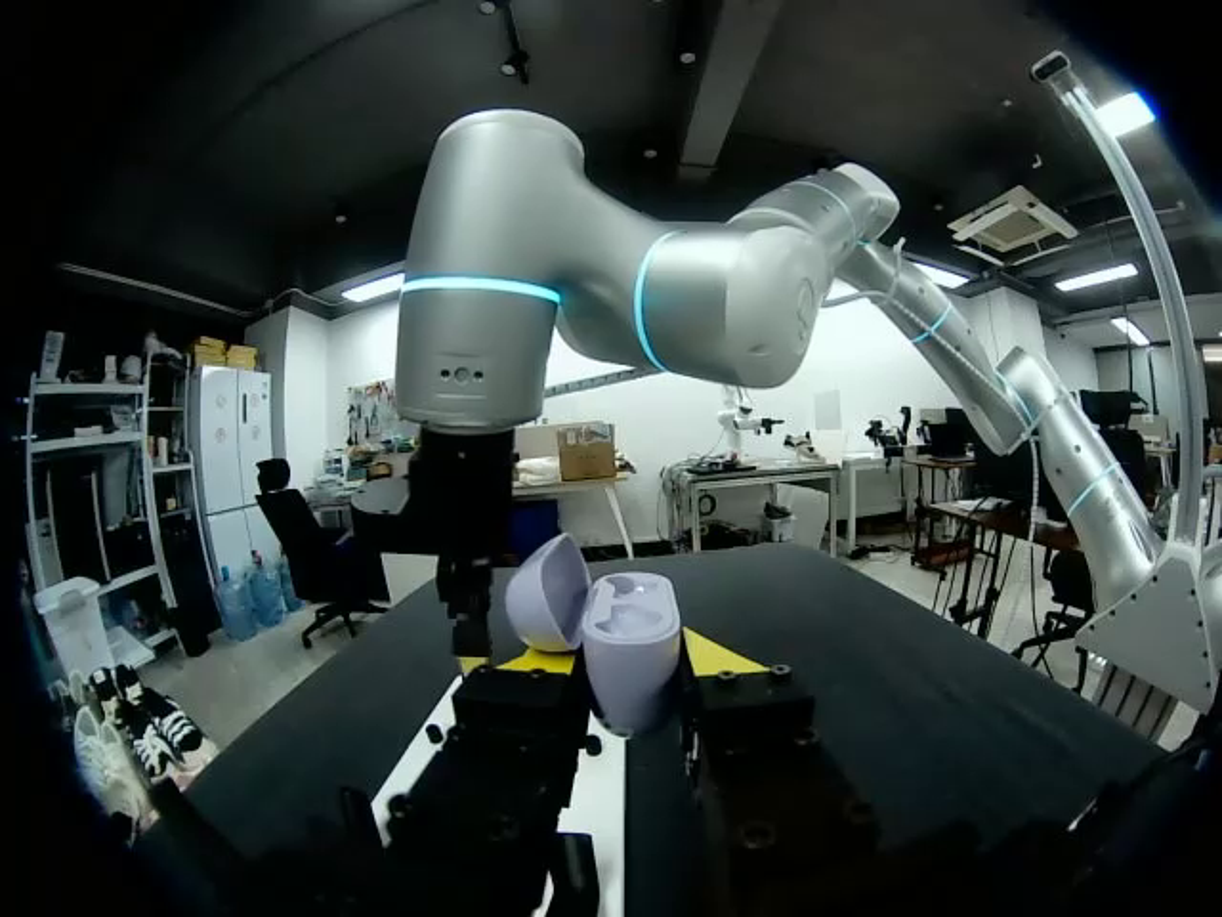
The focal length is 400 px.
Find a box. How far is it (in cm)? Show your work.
Location: (583, 444)
Edges: (559, 453), (614, 449)
Span in the image = sqrt((614 - 559)^2 + (453 - 449)^2) = 55 px
Physical span: about 34.7 cm
Distance from the camera = focal length * physical span / span in the image = 400 * 34.7 / 55 = 252.4 cm
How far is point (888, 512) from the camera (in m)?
3.21
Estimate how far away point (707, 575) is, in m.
0.60
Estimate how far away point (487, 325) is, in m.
0.18
